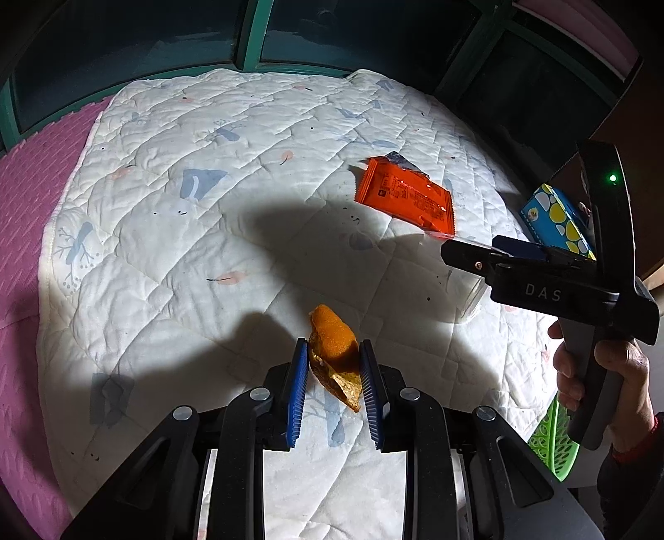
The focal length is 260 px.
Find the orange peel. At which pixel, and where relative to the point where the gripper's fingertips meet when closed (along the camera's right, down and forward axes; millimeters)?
(333,352), offset (1, -3, -16)

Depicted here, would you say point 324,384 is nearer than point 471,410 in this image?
Yes

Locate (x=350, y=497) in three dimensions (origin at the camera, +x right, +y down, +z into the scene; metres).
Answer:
(0.012, 0.136, 0.120)

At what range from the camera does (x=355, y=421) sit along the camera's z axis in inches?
5.82

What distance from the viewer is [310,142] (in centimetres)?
27.6

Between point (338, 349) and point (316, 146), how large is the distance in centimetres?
25.3

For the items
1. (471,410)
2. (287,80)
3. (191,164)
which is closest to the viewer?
(471,410)

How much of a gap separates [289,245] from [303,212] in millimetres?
40

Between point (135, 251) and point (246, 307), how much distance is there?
0.10 metres

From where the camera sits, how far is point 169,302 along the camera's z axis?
5.83 inches

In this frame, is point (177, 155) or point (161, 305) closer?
point (161, 305)

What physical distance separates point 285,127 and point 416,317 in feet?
0.89

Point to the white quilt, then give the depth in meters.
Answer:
(174, 249), 0.165 meters

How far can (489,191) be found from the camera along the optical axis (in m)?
0.37

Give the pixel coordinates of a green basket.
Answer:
[554,436]

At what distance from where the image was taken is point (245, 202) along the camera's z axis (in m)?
0.20

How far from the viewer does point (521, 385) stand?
0.638 feet

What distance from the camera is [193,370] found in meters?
0.13

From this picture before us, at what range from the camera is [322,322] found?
0.12 meters

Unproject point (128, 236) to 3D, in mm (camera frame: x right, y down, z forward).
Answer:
(-163, -37, 155)
